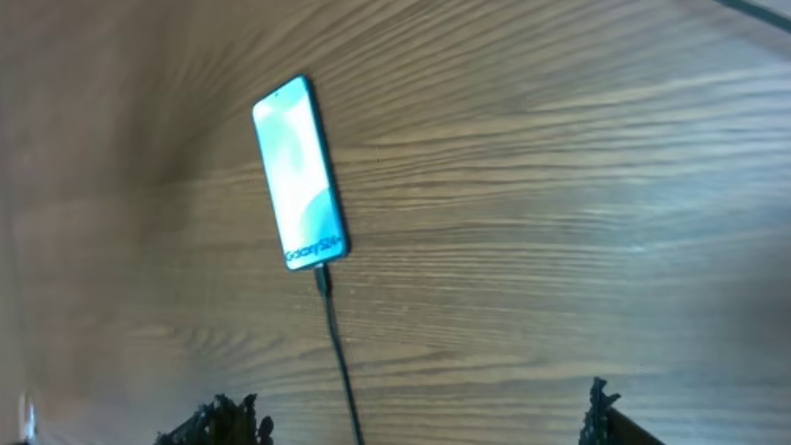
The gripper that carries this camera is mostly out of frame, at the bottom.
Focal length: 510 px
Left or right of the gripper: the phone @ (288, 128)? left
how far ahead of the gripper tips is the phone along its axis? 14.5 inches
